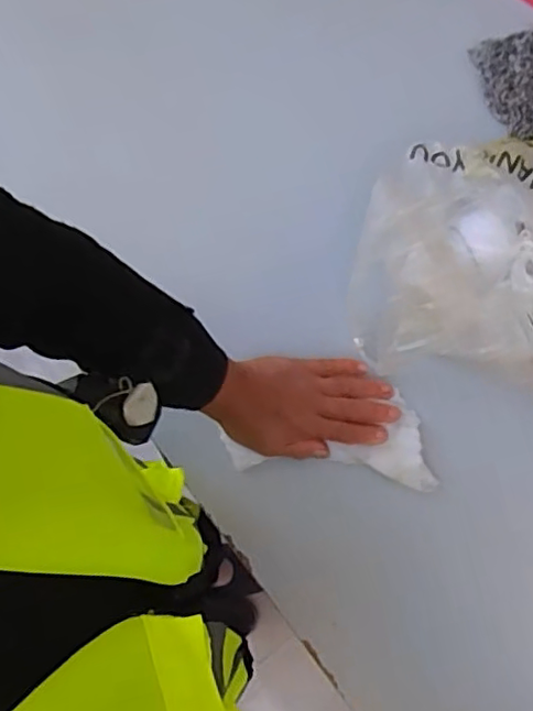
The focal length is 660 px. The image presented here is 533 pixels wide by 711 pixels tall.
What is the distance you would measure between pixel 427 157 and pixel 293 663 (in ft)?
3.446

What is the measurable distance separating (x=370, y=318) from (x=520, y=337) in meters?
0.132

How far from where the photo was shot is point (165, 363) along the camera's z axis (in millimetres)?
498

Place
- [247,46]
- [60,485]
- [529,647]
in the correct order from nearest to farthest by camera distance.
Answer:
[60,485]
[529,647]
[247,46]

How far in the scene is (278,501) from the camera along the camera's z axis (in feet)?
1.922

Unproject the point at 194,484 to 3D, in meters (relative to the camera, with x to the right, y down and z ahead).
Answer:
(-0.060, 0.115, 0.594)

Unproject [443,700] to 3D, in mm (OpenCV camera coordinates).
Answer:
(145, 283, 516)

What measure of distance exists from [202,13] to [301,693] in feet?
3.917

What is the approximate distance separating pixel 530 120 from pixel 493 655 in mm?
488

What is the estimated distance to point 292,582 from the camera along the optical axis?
0.565 meters

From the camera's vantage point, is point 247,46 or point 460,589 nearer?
point 460,589

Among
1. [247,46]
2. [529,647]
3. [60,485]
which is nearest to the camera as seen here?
[60,485]

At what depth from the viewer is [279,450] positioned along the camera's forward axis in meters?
0.573

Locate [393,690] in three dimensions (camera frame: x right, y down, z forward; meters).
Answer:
(0.105, 0.275, 0.523)

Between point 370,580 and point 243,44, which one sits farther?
point 243,44

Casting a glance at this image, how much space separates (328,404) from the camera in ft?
1.875

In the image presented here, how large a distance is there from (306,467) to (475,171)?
294mm

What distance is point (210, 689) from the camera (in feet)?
1.184

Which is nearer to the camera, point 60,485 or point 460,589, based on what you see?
point 60,485

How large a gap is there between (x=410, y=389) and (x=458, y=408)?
0.050m

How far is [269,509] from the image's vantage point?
23.03 inches

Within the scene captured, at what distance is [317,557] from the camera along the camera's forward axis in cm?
56.9

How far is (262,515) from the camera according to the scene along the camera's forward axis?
58.4cm
